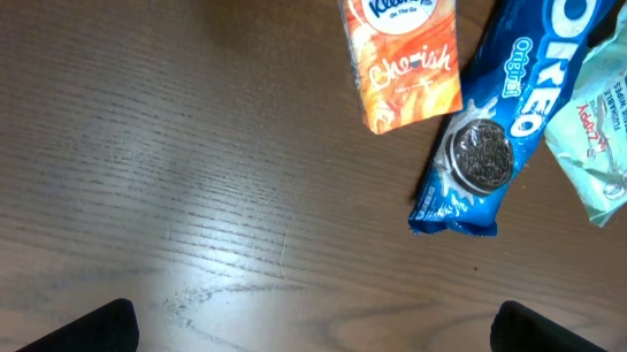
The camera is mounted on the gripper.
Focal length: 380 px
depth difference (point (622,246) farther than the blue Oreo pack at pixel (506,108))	11.3 centimeters
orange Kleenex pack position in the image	(398,56)
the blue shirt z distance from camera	no blue shirt visible
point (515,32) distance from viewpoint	19.9 centimeters
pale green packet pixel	(616,108)
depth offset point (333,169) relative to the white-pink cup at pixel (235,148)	not in view
